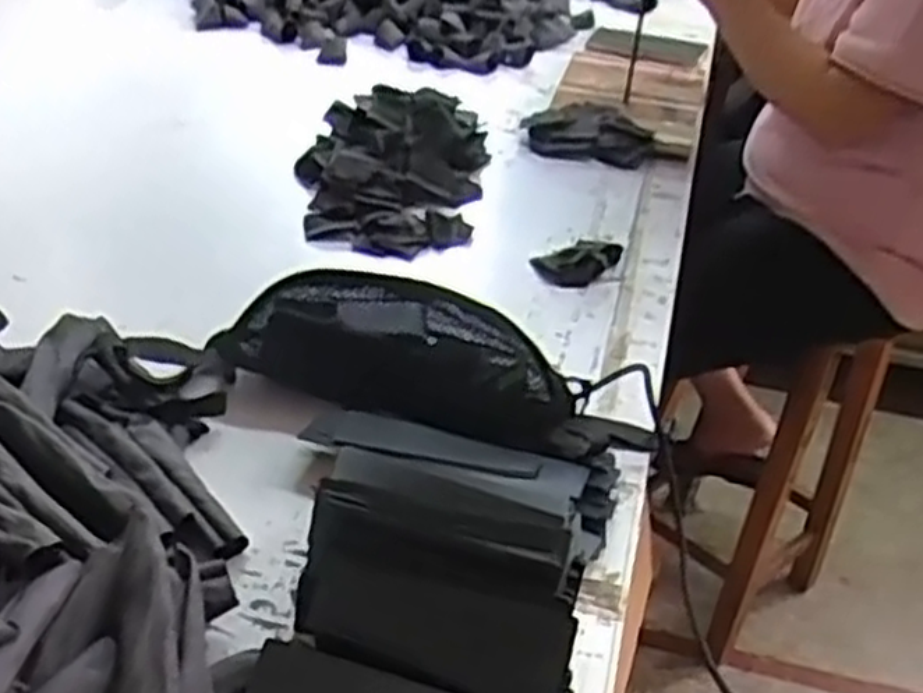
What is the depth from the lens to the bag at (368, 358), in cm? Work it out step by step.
Edges: (222, 330), (576, 413)
Real size across the line of sight ≈ 29.4 cm
Size in pixels = √((576 - 222)² + (413 - 330)²) = 364 px
Focal length ≈ 1010 px
Depth = focal length · real size / size in pixels = 1010 · 29.4 / 364 = 81.6 cm
